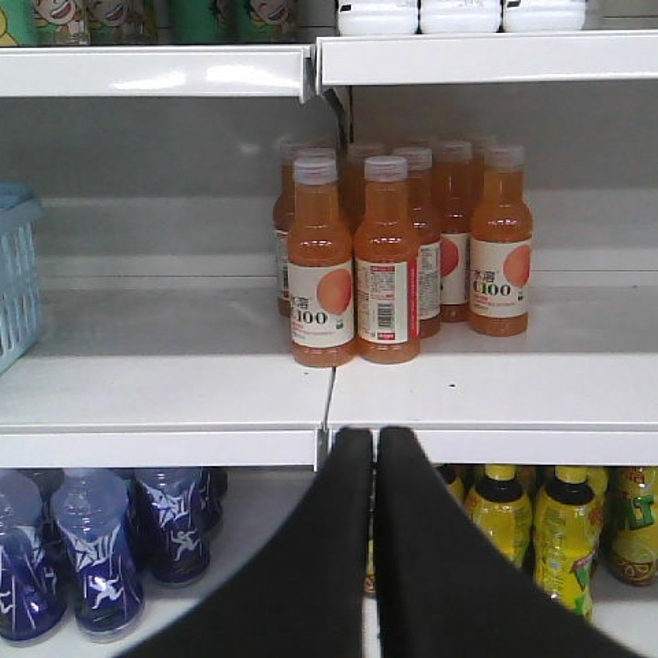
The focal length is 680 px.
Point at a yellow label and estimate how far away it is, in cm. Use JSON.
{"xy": [564, 538], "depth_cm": 66.8}
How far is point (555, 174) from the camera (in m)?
0.832
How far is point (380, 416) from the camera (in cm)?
57.8
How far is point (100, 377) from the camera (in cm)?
65.1
